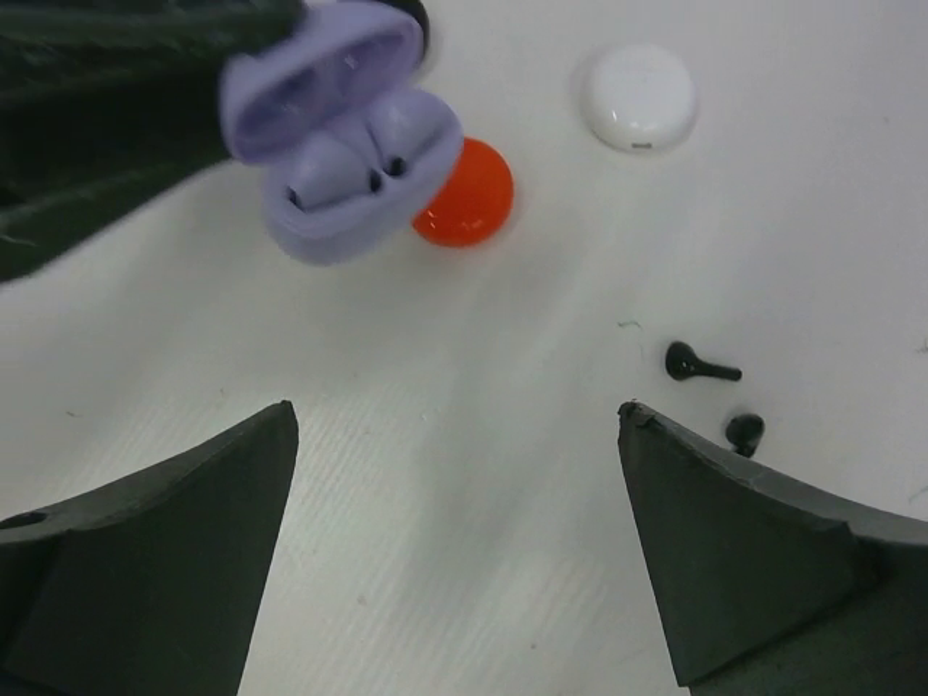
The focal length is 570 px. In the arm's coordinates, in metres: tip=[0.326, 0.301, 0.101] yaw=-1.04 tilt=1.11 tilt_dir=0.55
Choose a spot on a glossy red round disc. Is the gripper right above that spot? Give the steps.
Glossy red round disc: at (471, 196)
Where the gripper would land: (463, 437)
Error right in the image ≈ 0.004 m
Error up in the image ≈ 0.099 m
Image right, in the arm's axes = (cos(yaw), sin(yaw)) = (cos(-1.04), sin(-1.04)) = (0.506, -0.862)
Image up, in the arm's axes = (-sin(yaw), cos(yaw)) = (0.862, 0.506)
Move = error right × image right + error up × image up = 0.004 × (0.506, -0.862) + 0.099 × (0.862, 0.506) = (0.087, 0.047) m
Goal = tip + move = (0.326, 0.301) + (0.087, 0.047) = (0.413, 0.348) m
Distance to move = √(0.087² + 0.047²) = 0.099 m
Lined up (within 0.02 m)? 0.099 ≥ 0.02, so no
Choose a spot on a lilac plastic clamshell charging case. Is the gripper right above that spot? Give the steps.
Lilac plastic clamshell charging case: at (341, 160)
Where the gripper would land: (463, 437)
Error right in the image ≈ -0.020 m
Error up in the image ≈ 0.041 m
Image right, in the arm's axes = (cos(yaw), sin(yaw)) = (cos(-1.04), sin(-1.04)) = (0.506, -0.862)
Image up, in the arm's axes = (-sin(yaw), cos(yaw)) = (0.862, 0.506)
Move = error right × image right + error up × image up = -0.020 × (0.506, -0.862) + 0.041 × (0.862, 0.506) = (0.025, 0.038) m
Goal = tip + move = (0.326, 0.301) + (0.025, 0.038) = (0.351, 0.339) m
Distance to move = √(0.025² + 0.038²) = 0.045 m
Lined up (within 0.02 m)? 0.045 ≥ 0.02, so no
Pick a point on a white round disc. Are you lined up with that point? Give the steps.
White round disc: at (638, 94)
Where the gripper would land: (463, 437)
Error right in the image ≈ 0.076 m
Error up in the image ≈ 0.145 m
Image right, in the arm's axes = (cos(yaw), sin(yaw)) = (cos(-1.04), sin(-1.04)) = (0.506, -0.862)
Image up, in the arm's axes = (-sin(yaw), cos(yaw)) = (0.862, 0.506)
Move = error right × image right + error up × image up = 0.076 × (0.506, -0.862) + 0.145 × (0.862, 0.506) = (0.163, 0.008) m
Goal = tip + move = (0.326, 0.301) + (0.163, 0.008) = (0.489, 0.309) m
Distance to move = √(0.163² + 0.008²) = 0.163 m
Lined up (within 0.02 m)? 0.163 ≥ 0.02, so no
